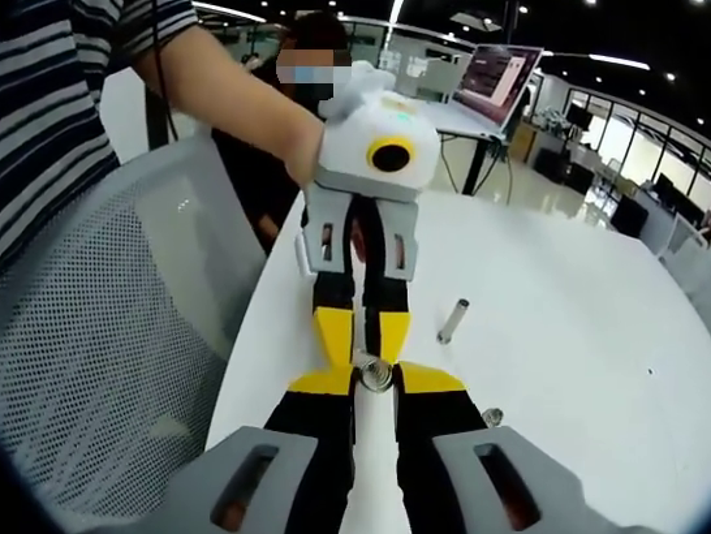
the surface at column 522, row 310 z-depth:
32.1 centimeters
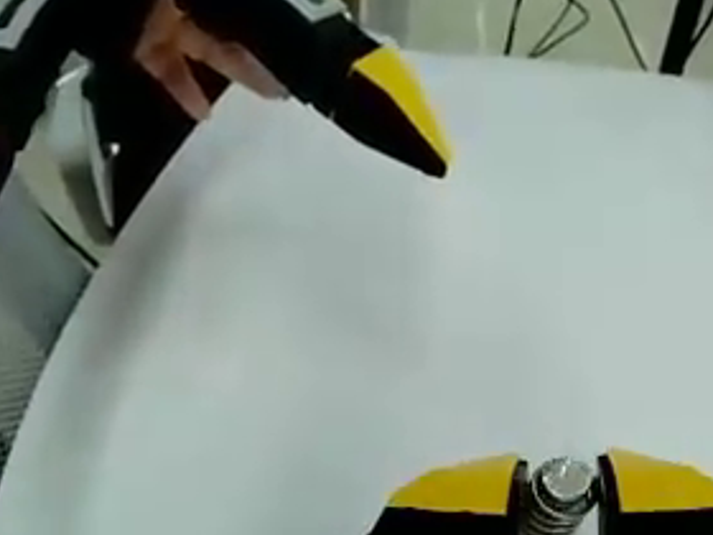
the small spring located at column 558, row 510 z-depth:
10.6 centimeters
